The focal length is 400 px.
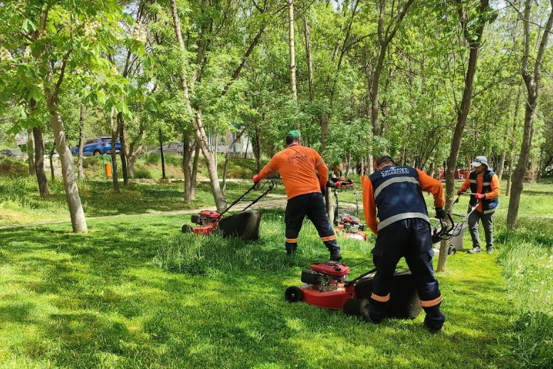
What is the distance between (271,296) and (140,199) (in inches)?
537

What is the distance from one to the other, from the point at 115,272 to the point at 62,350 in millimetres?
2377

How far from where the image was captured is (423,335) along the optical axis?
3.81 metres

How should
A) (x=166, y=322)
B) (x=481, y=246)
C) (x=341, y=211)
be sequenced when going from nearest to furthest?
1. (x=166, y=322)
2. (x=481, y=246)
3. (x=341, y=211)

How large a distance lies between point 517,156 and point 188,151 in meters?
27.4

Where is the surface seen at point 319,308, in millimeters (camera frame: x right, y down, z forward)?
(489, 1414, 4543)

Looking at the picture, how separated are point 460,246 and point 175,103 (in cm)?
770

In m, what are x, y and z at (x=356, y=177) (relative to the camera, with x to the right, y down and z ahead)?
(6.91, -0.58, 34.06)

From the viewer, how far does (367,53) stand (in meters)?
20.0

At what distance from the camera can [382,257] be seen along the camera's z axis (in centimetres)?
395

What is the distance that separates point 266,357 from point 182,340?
81 centimetres

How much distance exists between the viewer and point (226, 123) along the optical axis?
1335cm

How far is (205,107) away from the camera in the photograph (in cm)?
1236

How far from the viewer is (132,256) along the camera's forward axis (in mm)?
6719

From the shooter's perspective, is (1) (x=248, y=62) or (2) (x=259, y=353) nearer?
(2) (x=259, y=353)

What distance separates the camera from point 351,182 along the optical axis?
6.84 m

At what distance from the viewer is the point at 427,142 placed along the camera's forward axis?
16.5 m

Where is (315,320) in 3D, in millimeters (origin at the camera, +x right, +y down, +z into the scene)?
(416, 1441, 4215)

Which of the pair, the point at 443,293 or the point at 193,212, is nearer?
the point at 443,293

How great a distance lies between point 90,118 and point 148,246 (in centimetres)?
2783

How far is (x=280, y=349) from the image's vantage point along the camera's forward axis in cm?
358

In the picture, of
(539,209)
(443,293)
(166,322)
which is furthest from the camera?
(539,209)

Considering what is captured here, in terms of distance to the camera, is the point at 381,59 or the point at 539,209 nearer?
the point at 381,59
